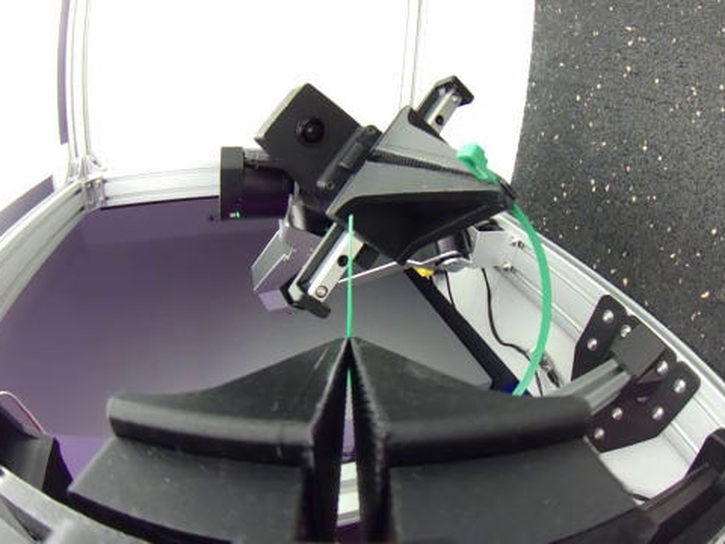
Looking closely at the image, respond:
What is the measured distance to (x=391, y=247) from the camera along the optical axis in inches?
6.75

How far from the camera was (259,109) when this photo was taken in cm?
64.3

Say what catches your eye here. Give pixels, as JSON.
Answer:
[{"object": "curve", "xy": [546, 287]}]

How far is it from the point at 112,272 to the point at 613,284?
271.7 cm

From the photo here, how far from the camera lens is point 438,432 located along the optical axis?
3.9 centimetres

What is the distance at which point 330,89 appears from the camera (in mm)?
670

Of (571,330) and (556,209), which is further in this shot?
(556,209)

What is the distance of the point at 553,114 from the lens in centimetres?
36.4

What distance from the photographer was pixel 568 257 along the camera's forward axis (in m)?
0.38

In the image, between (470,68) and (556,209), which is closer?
(556,209)

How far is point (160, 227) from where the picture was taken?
2591 millimetres

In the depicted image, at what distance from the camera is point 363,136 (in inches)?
7.10

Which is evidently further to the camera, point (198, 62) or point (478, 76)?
point (198, 62)

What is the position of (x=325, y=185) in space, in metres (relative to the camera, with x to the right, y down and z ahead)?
(-0.020, -0.047, 0.182)

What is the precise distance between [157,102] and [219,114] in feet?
0.47

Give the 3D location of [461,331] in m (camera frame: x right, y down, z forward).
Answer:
(0.546, 0.332, 1.828)

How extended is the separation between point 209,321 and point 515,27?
6.370 ft

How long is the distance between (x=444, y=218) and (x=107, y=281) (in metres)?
2.56
